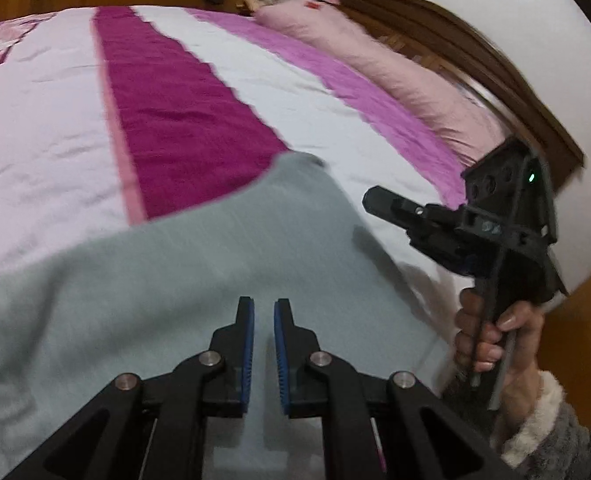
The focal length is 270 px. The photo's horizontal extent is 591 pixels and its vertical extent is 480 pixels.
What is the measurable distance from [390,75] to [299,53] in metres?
0.346

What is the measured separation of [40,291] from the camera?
0.084 m

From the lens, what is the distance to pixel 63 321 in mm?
88

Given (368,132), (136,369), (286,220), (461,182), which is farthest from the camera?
(461,182)

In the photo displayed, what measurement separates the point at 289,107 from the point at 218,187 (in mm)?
248

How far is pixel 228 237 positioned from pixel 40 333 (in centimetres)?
12.2

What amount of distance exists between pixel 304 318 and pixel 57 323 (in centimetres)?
13.5

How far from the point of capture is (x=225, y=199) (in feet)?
0.579

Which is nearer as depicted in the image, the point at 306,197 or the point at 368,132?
the point at 306,197

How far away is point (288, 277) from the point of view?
0.542 ft

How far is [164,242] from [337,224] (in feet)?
0.427

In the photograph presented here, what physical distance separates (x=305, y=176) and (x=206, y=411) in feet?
0.649

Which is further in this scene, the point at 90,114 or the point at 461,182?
the point at 461,182

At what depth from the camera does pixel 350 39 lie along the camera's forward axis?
3.079 ft

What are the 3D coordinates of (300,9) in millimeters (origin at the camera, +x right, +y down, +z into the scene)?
(78, -1241, 1064)

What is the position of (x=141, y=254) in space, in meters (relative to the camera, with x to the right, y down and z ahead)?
(-0.081, 0.008, 0.126)

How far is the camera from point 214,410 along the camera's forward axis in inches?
2.46

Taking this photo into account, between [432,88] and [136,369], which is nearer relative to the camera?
[136,369]

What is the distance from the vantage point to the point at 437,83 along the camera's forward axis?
2.647ft

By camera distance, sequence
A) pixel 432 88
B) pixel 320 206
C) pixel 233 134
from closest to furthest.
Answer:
pixel 320 206
pixel 233 134
pixel 432 88

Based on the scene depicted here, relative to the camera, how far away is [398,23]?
1.133 metres

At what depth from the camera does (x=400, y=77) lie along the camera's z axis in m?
0.806

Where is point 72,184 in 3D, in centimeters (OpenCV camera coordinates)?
(-16.4, -4.2, 14.7)
